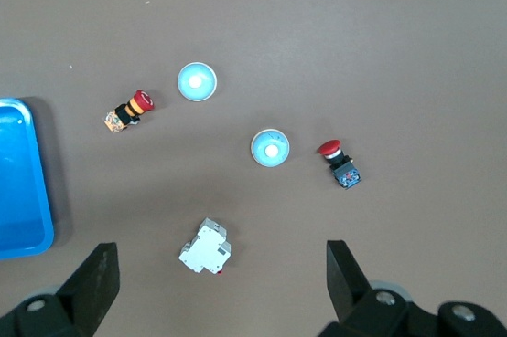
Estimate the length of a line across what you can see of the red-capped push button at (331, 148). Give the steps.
True size ~ 3.5 cm
Opposite edges: (321, 154), (340, 144)
Apparent size = sqrt((340 - 321)**2 + (154 - 144)**2) = 21 px
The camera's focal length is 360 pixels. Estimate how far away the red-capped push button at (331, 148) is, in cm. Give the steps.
Depth = focal length * true size / apparent size = 360 * 3.5 / 21 = 60.0 cm
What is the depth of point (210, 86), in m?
0.565
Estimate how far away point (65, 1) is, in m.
0.574
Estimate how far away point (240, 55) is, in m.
0.586
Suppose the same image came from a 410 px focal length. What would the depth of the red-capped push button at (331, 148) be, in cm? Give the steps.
Depth = focal length * true size / apparent size = 410 * 3.5 / 21 = 68.3 cm
